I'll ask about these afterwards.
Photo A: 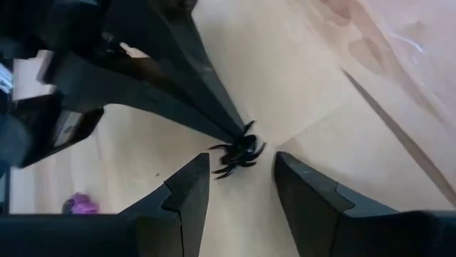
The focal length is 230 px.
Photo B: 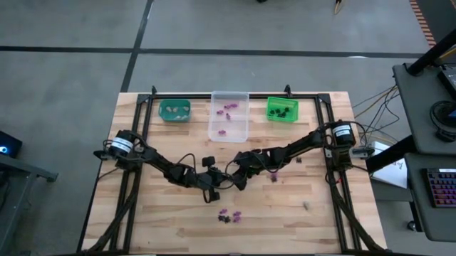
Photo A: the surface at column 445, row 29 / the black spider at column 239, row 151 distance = 9 cm
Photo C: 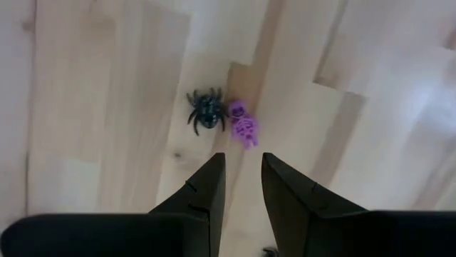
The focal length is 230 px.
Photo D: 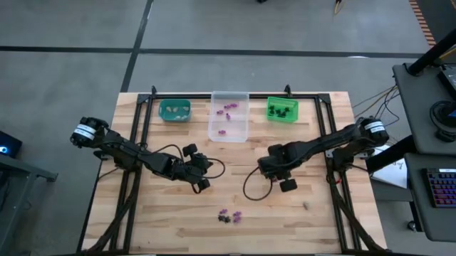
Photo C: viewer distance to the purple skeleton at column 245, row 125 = 16 cm
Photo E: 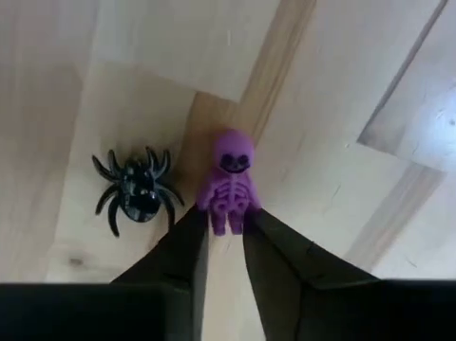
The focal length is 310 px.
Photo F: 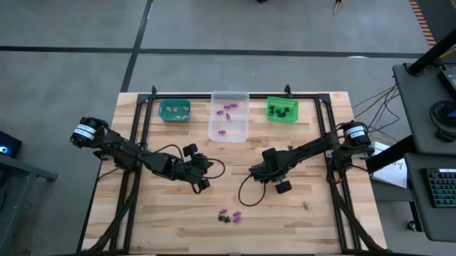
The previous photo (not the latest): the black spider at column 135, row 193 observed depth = 10 cm
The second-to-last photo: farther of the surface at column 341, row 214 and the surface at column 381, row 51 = The surface at column 341, row 214
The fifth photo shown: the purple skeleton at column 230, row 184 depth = 10 cm
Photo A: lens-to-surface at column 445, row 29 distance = 9 cm
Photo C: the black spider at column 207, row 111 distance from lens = 16 cm
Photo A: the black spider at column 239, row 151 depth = 12 cm
